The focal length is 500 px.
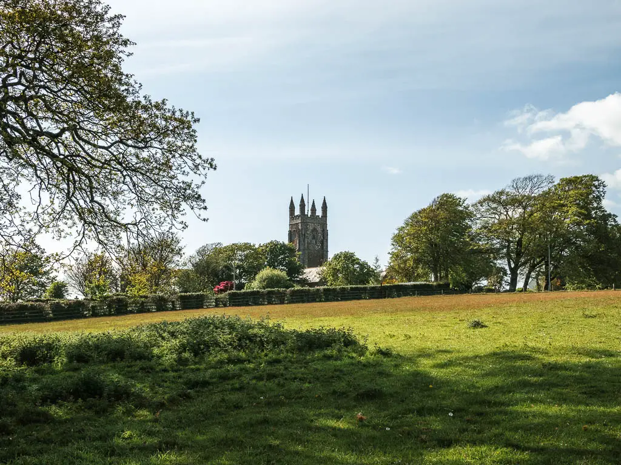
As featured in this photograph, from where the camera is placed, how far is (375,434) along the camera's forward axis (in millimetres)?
7258

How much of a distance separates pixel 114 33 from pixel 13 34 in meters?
2.81

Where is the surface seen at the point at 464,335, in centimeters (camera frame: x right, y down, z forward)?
(536, 357, 1734)

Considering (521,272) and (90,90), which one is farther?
(521,272)

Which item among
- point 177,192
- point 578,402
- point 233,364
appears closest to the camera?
point 578,402

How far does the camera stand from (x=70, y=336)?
16391 mm

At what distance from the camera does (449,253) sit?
65312 millimetres

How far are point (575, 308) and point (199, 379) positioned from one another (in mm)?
21469

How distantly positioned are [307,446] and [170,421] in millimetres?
2641

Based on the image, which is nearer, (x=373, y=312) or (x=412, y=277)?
(x=373, y=312)

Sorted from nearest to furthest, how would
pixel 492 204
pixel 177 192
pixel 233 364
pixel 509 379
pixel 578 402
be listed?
pixel 578 402
pixel 509 379
pixel 233 364
pixel 177 192
pixel 492 204

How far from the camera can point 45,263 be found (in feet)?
49.2

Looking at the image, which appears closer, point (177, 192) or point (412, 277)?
point (177, 192)

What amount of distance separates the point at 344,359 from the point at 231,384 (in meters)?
3.40

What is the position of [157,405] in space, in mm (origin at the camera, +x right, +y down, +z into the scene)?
(-2824, 3204, 9211)

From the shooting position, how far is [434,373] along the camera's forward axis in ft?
36.3

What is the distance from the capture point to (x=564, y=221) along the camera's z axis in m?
56.7

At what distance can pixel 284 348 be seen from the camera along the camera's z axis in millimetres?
14289

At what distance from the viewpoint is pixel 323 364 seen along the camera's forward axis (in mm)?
12398

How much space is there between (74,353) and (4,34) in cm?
900

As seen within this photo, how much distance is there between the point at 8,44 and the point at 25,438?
11503mm

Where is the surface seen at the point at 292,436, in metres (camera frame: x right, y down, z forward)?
(-0.27, 2.98, 7.29)

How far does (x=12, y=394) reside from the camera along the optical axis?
29.9ft
